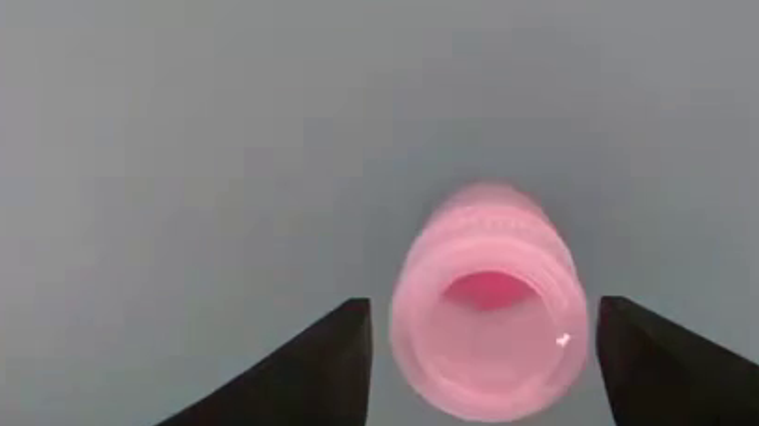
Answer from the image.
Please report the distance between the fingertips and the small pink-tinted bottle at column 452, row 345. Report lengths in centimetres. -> 1.3
